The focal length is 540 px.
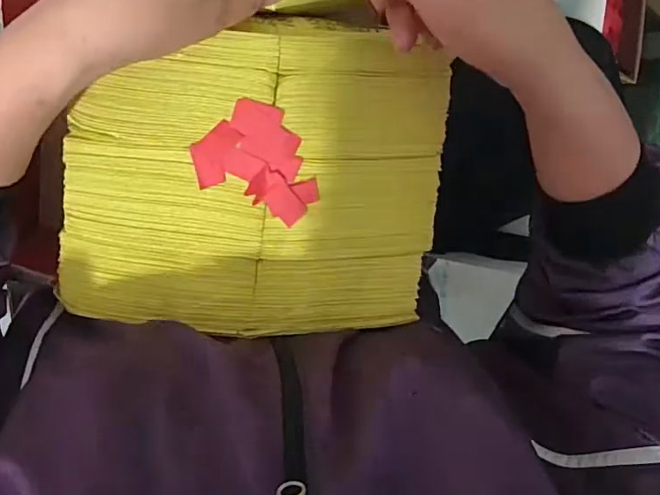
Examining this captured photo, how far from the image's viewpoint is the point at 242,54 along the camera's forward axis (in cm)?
27.4

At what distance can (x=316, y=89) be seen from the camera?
0.949 feet

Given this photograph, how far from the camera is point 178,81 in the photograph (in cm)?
26.8

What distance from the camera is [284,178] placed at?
0.297 meters

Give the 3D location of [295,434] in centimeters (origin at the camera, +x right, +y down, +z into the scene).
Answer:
(-1.1, 8.2, 22.7)

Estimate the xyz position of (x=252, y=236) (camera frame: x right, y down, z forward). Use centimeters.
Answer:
(-4.3, -0.6, 30.2)

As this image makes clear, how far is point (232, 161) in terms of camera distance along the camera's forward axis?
28.7 centimetres

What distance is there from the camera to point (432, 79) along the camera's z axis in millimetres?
301

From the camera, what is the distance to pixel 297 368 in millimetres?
266

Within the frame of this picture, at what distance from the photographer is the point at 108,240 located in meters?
0.281

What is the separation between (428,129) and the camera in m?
0.309
